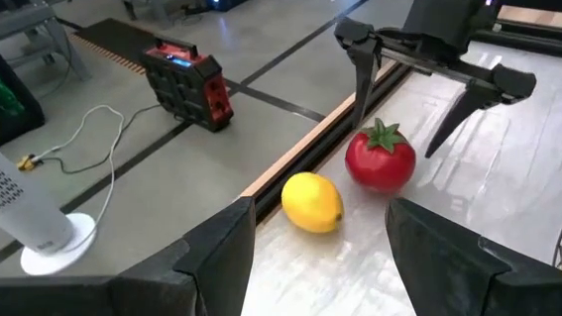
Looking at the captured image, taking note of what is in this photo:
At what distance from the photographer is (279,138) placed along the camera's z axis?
1729 millimetres

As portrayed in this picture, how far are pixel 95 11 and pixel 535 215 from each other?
4.344m

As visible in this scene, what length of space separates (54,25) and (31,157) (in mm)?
992

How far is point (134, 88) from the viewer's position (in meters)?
2.281

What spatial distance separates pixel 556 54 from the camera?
48.5 cm

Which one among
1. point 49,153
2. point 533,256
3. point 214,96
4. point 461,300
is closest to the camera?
point 461,300

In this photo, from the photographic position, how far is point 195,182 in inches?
61.61

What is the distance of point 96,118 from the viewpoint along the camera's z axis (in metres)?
2.064

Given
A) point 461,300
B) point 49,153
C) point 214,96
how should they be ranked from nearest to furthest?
point 461,300, point 214,96, point 49,153

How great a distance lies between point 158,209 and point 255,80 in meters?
1.107

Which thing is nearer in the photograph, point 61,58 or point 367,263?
point 367,263

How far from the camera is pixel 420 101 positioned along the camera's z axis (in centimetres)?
44.8

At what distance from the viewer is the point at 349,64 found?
2.180 meters

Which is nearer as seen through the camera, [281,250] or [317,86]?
[281,250]

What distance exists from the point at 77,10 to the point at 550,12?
4415mm

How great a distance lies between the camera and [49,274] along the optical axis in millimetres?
1278

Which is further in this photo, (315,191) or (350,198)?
(350,198)

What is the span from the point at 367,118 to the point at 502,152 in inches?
6.49

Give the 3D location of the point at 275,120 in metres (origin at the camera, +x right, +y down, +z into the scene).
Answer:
(-0.033, -0.216, 1.839)

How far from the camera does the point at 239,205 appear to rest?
98 mm

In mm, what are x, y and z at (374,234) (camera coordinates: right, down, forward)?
(91, 74, 309)

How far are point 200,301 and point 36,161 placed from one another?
2213 millimetres

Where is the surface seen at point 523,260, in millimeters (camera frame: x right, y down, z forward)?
(48, 20, 62)
